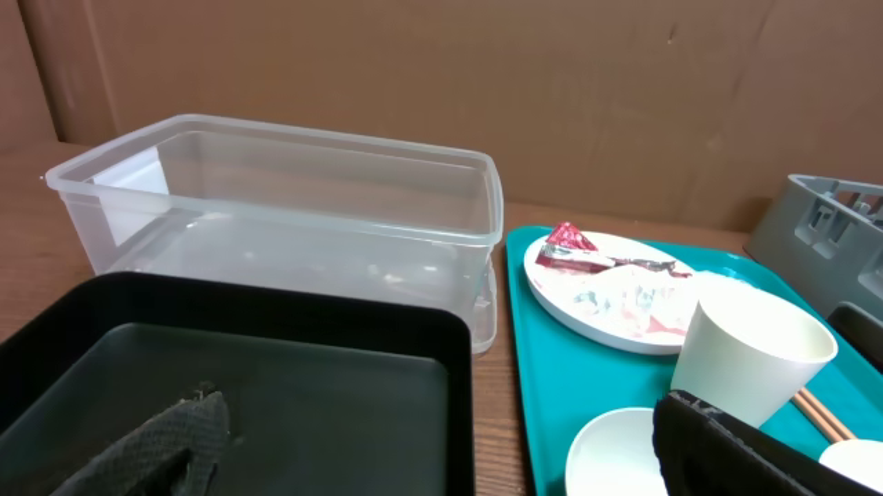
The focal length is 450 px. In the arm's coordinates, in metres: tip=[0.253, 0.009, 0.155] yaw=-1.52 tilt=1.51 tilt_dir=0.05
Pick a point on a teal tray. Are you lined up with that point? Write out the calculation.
Teal tray: at (587, 379)
Going straight down, the gripper lands: below the picture
Gap right in the picture ≈ 0.133 m
Gap up in the picture ≈ 0.181 m
Picture right, in the arm's axes = (cos(yaw), sin(yaw)) = (cos(-1.52), sin(-1.52)) = (0.051, -0.999)
Picture up, in the arm's axes = (-sin(yaw), cos(yaw)) = (0.999, 0.051)
Move = gap right * picture right + gap up * picture up = 0.133 * (0.051, -0.999) + 0.181 * (0.999, 0.051) = (0.188, -0.124) m
Goal = tip + move = (0.253, 0.009) + (0.188, -0.124) = (0.441, -0.115) m
Distance to move = sqrt(0.188^2 + (-0.124)^2) = 0.225 m
Lined up (within 0.02 m)? 0.225 >= 0.02, so no
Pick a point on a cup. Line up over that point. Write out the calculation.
Cup: at (747, 365)
Going straight down, the gripper lands: below the picture
Gap right in the picture ≈ 0.195 m
Gap up in the picture ≈ 0.130 m
Picture right, in the arm's axes = (cos(yaw), sin(yaw)) = (cos(-1.52), sin(-1.52)) = (0.051, -0.999)
Picture up, in the arm's axes = (-sin(yaw), cos(yaw)) = (0.999, 0.051)
Move = gap right * picture right + gap up * picture up = 0.195 * (0.051, -0.999) + 0.130 * (0.999, 0.051) = (0.140, -0.188) m
Goal = tip + move = (0.253, 0.009) + (0.140, -0.188) = (0.393, -0.179) m
Distance to move = sqrt(0.140^2 + (-0.188)^2) = 0.234 m
Lined up before moving (within 0.02 m)? 0.234 >= 0.02, so no
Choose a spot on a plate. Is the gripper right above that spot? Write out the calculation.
Plate: at (632, 336)
Going straight down, the gripper lands: below the picture
Gap right in the picture ≈ 0.175 m
Gap up in the picture ≈ 0.215 m
Picture right, in the arm's axes = (cos(yaw), sin(yaw)) = (cos(-1.52), sin(-1.52)) = (0.051, -0.999)
Picture up, in the arm's axes = (-sin(yaw), cos(yaw)) = (0.999, 0.051)
Move = gap right * picture right + gap up * picture up = 0.175 * (0.051, -0.999) + 0.215 * (0.999, 0.051) = (0.224, -0.164) m
Goal = tip + move = (0.253, 0.009) + (0.224, -0.164) = (0.477, -0.155) m
Distance to move = sqrt(0.224^2 + (-0.164)^2) = 0.278 m
Lined up (within 0.02 m)? 0.278 >= 0.02, so no
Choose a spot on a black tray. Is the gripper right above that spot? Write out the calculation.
Black tray: at (338, 372)
Going straight down, the gripper lands: below the picture
Gap right in the picture ≈ -0.051 m
Gap up in the picture ≈ 0.164 m
Picture right, in the arm's axes = (cos(yaw), sin(yaw)) = (cos(-1.52), sin(-1.52)) = (0.051, -0.999)
Picture up, in the arm's axes = (-sin(yaw), cos(yaw)) = (0.999, 0.051)
Move = gap right * picture right + gap up * picture up = -0.051 * (0.051, -0.999) + 0.164 * (0.999, 0.051) = (0.161, 0.059) m
Goal = tip + move = (0.253, 0.009) + (0.161, 0.059) = (0.414, 0.068) m
Distance to move = sqrt(0.161^2 + 0.059^2) = 0.171 m
Lined up (within 0.02 m)? 0.171 >= 0.02, so no
